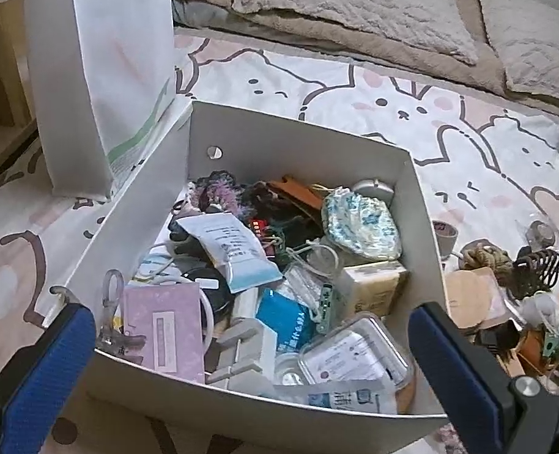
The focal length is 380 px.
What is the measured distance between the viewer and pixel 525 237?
49.1cm

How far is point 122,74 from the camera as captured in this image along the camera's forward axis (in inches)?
14.21

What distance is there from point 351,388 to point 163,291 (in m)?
0.160

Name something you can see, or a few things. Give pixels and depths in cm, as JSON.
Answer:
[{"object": "tall white tote bag", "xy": [100, 24], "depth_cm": 29.9}, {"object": "white open box", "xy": [300, 139], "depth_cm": 42.0}, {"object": "blue-flowered pouch", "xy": [360, 222], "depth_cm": 40.4}]

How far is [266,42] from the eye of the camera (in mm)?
858

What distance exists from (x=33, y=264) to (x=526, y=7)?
1.441 metres

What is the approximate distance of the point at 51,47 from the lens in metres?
0.282

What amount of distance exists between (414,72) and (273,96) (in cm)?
44.6

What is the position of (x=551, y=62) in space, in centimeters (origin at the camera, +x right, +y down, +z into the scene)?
(81.0, -45.5, 80.7)

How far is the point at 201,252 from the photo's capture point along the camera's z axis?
354mm

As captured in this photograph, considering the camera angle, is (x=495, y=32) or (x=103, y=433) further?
(x=495, y=32)

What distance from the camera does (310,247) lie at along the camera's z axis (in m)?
0.367

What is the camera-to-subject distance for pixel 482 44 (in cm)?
91.8

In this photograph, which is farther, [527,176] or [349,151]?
[527,176]

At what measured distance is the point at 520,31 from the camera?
0.857 meters

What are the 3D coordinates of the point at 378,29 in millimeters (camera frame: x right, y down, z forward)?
(260, -493, 837)

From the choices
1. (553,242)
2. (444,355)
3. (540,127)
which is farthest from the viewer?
(540,127)

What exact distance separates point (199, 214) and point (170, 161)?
66mm
